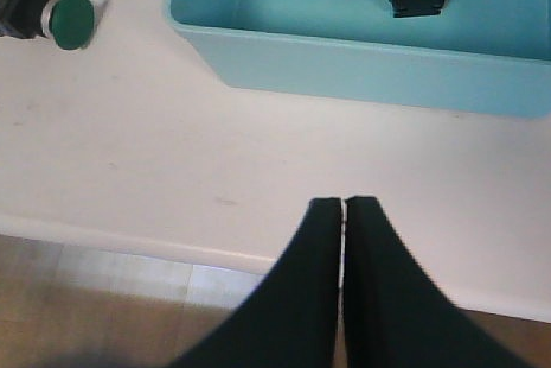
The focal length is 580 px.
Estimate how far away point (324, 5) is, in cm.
40.2
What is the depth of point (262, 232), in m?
0.353
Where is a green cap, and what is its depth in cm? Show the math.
Pixel: (72, 18)
Edges: (50, 21), (94, 21)
Size in pixels = 94 - 50 = 44 px
True size: about 2.9 cm
Depth = focal length * true size / size in pixels = 580 * 2.9 / 44 = 38.2 cm
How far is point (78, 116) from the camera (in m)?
0.378
